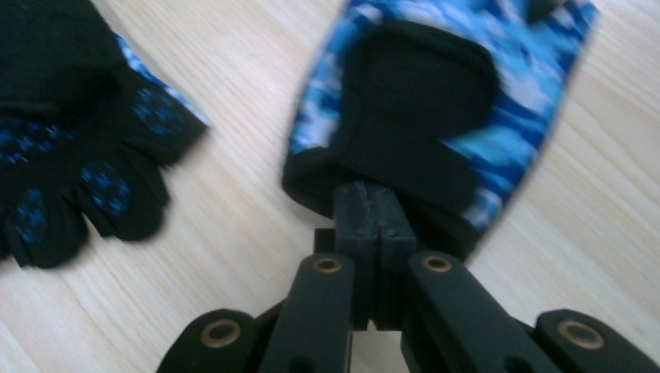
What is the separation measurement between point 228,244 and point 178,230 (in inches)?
0.71

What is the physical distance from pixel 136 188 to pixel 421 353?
10.1 cm

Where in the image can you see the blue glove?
(436, 100)

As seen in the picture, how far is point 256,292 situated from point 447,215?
0.064 metres

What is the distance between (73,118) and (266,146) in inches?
2.55

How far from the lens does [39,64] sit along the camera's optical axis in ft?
0.356

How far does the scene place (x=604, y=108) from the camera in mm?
124

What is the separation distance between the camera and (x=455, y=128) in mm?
108

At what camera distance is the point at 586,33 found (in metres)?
0.127

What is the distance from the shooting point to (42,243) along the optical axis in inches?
4.30

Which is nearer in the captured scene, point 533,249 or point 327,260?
point 327,260

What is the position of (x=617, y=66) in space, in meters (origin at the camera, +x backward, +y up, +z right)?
(-0.128, 0.046, 0.110)

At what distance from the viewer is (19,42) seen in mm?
110

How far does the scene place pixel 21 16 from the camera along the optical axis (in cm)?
11.4

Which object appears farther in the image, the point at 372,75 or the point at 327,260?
the point at 372,75

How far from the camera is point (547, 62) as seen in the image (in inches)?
4.76

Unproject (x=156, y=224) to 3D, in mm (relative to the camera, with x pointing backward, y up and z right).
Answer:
(-115, -13, -59)
